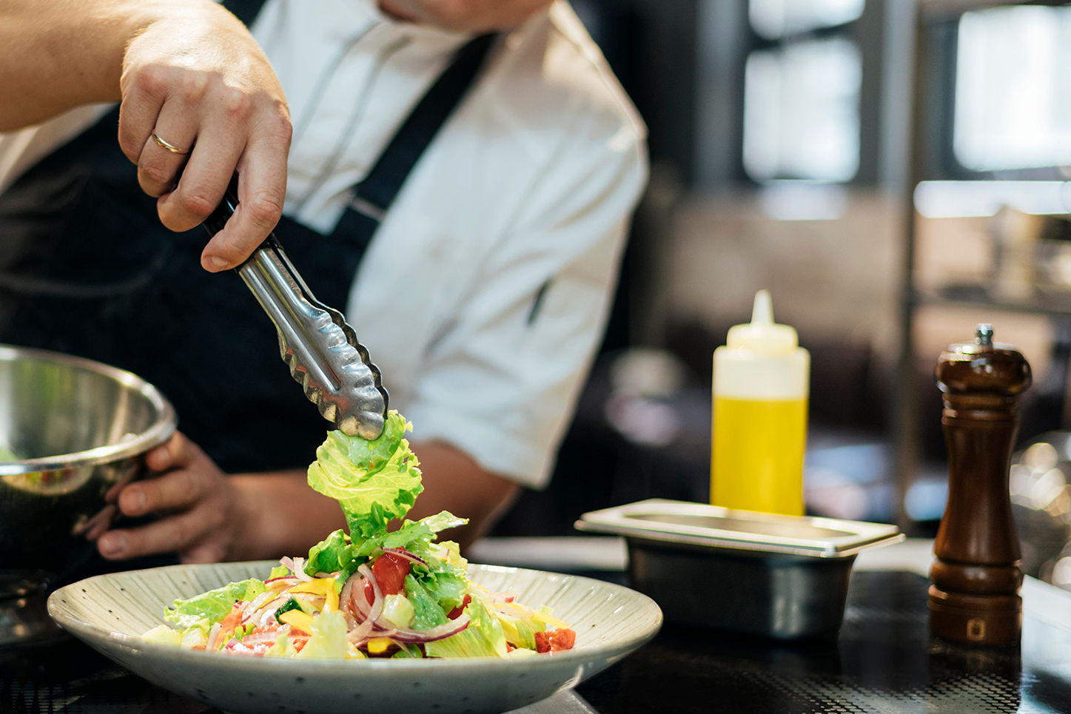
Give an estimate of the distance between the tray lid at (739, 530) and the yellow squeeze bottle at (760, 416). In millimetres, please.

Around 90 millimetres.

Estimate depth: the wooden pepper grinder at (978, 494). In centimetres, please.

I'd estimate 106.5 centimetres.

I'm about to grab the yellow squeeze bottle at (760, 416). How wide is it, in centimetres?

I'd estimate 5.8 centimetres.

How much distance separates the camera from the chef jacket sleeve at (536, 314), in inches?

About 53.6 inches.

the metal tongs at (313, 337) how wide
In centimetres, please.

Maybe 3.7 centimetres.

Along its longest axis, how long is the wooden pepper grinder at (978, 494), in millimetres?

Probably 185 millimetres.

